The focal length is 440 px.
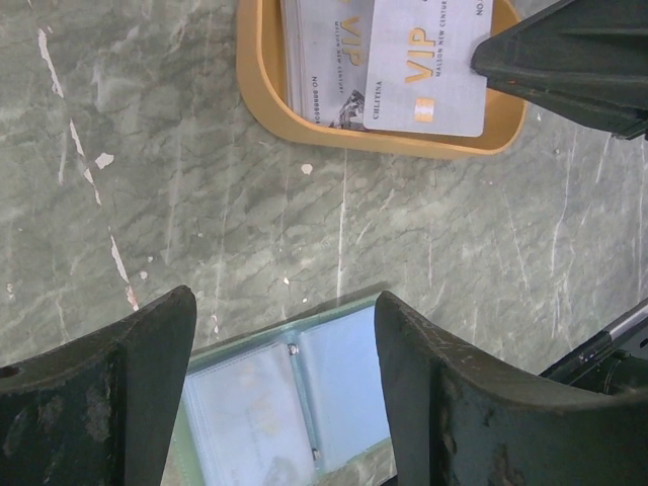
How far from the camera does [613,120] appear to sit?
0.688 feet

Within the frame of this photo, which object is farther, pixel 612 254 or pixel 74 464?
pixel 612 254

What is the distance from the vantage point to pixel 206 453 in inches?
9.06

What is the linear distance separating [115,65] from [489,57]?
177mm

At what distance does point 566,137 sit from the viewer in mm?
390

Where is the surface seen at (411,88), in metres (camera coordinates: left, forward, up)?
(-0.040, 0.203, 0.071)

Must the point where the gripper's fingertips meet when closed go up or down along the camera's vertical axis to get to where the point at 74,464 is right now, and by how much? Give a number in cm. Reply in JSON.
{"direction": "down", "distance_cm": 1.8}

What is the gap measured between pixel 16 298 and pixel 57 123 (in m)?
0.08

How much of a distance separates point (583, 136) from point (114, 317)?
409 millimetres

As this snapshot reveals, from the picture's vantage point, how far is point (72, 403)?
2.67 inches

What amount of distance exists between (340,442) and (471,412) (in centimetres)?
23.2

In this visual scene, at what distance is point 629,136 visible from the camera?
22.2 cm

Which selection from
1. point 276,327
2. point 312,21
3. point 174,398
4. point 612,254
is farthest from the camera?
point 612,254

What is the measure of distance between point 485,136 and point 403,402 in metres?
0.24

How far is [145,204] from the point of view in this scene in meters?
0.22

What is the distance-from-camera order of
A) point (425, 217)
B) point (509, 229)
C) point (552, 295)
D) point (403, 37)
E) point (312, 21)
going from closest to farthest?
point (403, 37)
point (312, 21)
point (425, 217)
point (509, 229)
point (552, 295)

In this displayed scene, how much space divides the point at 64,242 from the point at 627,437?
0.22 m

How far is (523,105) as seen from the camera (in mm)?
290

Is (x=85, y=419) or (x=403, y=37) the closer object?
(x=85, y=419)

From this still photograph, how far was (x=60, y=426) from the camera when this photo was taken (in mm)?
64

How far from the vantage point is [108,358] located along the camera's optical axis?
0.08 m

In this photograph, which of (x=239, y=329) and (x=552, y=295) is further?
(x=552, y=295)

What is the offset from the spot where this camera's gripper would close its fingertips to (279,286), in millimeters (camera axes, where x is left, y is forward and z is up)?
(13, 111, -7)

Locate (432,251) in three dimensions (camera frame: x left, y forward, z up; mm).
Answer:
(-78, 318, -6)

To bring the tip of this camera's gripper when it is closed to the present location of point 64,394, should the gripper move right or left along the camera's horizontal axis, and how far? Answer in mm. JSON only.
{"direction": "left", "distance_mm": 26}

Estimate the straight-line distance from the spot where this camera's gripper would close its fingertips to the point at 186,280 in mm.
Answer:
103

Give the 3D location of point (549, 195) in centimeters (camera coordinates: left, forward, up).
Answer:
(-19.1, 38.1, 4.0)
